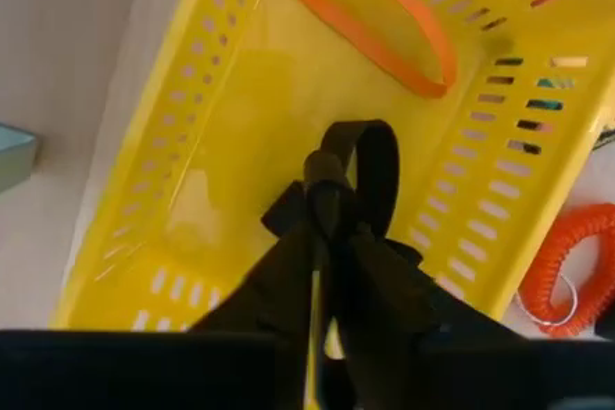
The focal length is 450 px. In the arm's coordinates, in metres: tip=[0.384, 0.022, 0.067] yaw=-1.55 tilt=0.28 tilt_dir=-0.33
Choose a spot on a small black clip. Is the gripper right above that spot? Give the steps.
Small black clip: pixel (358, 167)
Going straight down, the gripper lands at: (297, 210)
Gap right in the picture ≈ 0.019 m
Gap up in the picture ≈ 0.015 m
Picture right, in the arm's axes = (cos(yaw), sin(yaw)) = (cos(-1.55), sin(-1.55)) = (0.021, -1.000)
Picture up, in the arm's axes = (-sin(yaw), cos(yaw)) = (1.000, 0.021)
Move = gap right × picture right + gap up × picture up = 0.019 × (0.021, -1.000) + 0.015 × (1.000, 0.021) = (0.015, -0.019) m
Goal = tip + move = (0.384, 0.022) + (0.015, -0.019) = (0.399, 0.003) m
Length of the move = √(0.015² + (-0.019)²) = 0.024 m
Lined up (within 0.02 m)? 0.024 ≥ 0.02, so no
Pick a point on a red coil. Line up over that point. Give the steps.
Red coil: pixel (574, 263)
Going straight down, the gripper lands at: (297, 210)
Gap right in the picture ≈ 0.115 m
Gap up in the picture ≈ -0.027 m
Picture right, in the arm's axes = (cos(yaw), sin(yaw)) = (cos(-1.55), sin(-1.55)) = (0.021, -1.000)
Picture up, in the arm's axes = (-sin(yaw), cos(yaw)) = (1.000, 0.021)
Move = gap right × picture right + gap up × picture up = 0.115 × (0.021, -1.000) + (-0.027) × (1.000, 0.021) = (-0.025, -0.116) m
Goal = tip + move = (0.384, 0.022) + (-0.025, -0.116) = (0.359, -0.094) m
Length of the move = √((-0.025)² + (-0.116)²) = 0.119 m
Lined up before moving (within 0.02 m)? 0.119 ≥ 0.02, so no
